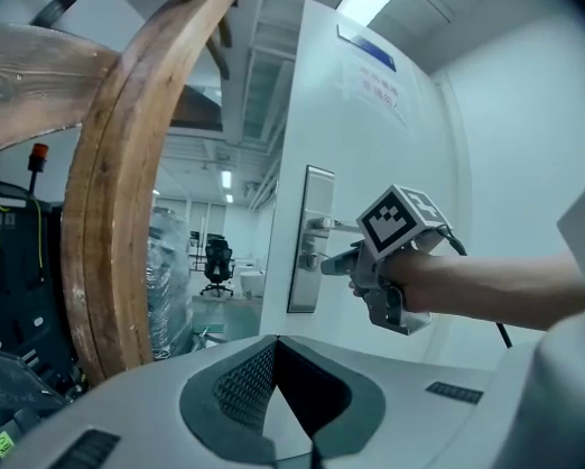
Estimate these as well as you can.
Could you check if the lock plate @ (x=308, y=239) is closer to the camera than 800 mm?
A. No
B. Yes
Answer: B.
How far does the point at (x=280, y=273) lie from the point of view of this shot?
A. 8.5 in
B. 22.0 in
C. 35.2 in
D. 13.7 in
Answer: D.
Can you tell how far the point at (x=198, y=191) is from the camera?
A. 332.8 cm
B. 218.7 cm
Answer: A.
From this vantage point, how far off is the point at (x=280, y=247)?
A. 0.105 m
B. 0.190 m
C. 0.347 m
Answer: C.
